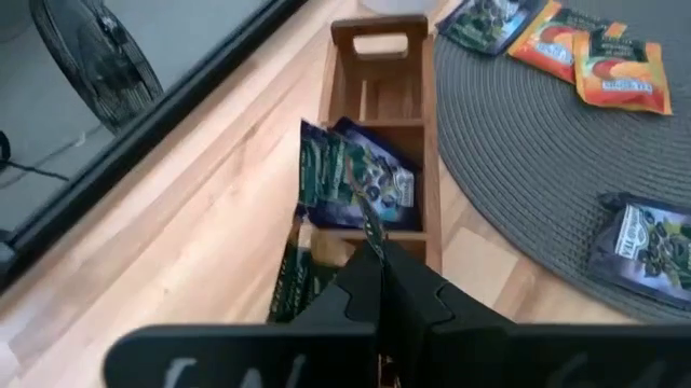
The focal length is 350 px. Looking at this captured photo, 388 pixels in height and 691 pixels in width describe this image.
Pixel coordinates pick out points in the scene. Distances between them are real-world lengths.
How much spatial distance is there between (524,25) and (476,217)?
0.612 ft

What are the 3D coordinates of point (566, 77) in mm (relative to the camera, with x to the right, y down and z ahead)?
(174, -96, 277)

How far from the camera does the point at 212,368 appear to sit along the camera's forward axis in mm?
35

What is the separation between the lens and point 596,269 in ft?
0.693

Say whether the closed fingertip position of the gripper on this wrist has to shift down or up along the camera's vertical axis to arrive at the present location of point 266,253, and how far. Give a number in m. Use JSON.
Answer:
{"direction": "down", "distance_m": 0.021}

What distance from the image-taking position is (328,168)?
0.210m

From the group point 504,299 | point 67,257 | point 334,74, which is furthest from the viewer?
point 67,257

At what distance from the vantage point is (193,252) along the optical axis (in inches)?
10.12

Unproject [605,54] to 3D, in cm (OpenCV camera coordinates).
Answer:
(20.8, -11.6, 28.0)

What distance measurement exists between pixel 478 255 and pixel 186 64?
5.729ft

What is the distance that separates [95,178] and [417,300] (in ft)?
1.009

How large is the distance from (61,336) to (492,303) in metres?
0.293

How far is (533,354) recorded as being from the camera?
0.035m

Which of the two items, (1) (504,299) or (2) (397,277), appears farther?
(1) (504,299)

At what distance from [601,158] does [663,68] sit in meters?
0.103

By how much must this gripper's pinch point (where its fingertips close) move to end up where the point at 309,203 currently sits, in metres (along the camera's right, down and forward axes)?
(-0.032, -0.016, 0.087)

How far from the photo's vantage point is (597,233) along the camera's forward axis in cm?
22.3

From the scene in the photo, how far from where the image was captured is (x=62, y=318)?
24.7cm

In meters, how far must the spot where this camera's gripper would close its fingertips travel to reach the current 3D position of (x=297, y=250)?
0.068

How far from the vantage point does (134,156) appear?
0.297 meters

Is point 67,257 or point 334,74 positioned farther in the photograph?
point 67,257

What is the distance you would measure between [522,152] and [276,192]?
0.186 meters

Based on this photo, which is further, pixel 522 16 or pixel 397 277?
pixel 522 16

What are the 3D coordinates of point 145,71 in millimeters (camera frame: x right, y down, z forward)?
(-659, -408, 1124)

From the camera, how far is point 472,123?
274 millimetres

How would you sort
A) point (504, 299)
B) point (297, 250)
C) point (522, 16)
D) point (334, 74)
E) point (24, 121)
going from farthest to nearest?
point (24, 121), point (522, 16), point (334, 74), point (504, 299), point (297, 250)

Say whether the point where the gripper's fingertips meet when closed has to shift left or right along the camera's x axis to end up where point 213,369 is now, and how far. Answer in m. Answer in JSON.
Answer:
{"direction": "left", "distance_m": 0.024}
